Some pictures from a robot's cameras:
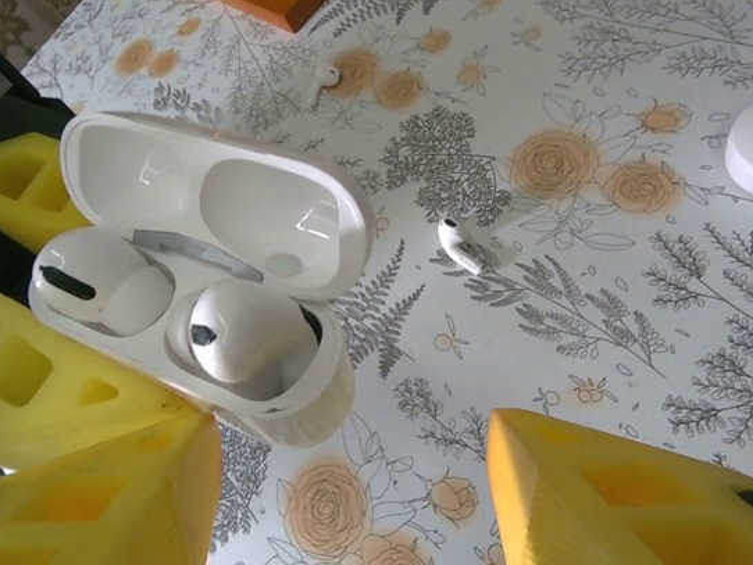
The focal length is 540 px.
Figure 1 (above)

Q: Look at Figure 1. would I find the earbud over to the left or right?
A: left
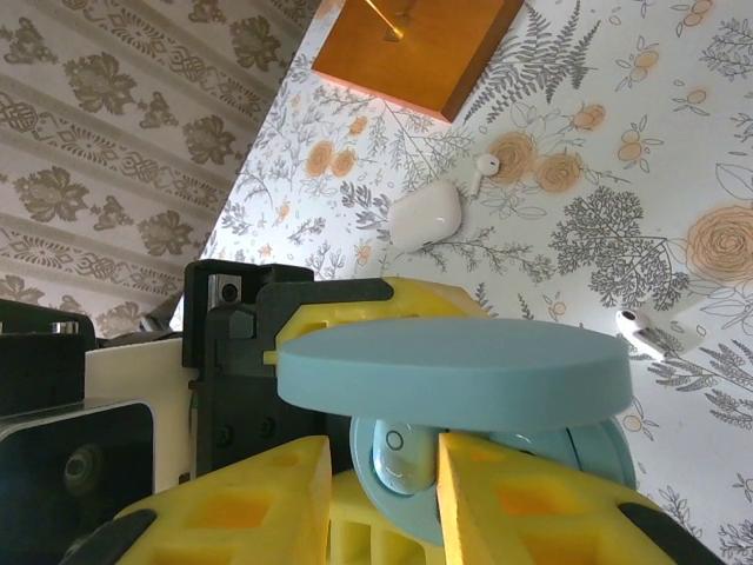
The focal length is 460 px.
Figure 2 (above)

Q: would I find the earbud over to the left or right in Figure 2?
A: right
